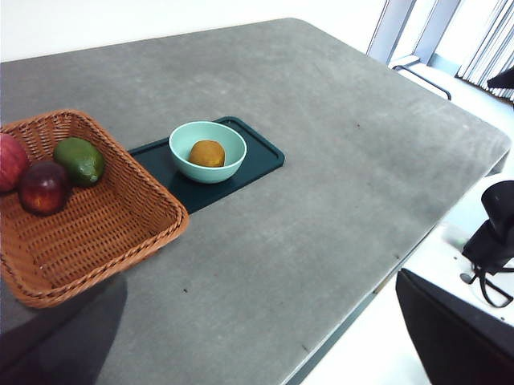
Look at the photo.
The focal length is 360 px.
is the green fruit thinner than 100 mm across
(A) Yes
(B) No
(A) Yes
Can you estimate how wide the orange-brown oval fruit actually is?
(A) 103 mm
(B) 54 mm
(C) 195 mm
(B) 54 mm
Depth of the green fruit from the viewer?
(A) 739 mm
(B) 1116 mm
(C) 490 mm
(C) 490 mm
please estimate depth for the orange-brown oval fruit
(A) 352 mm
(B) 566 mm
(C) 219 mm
(B) 566 mm
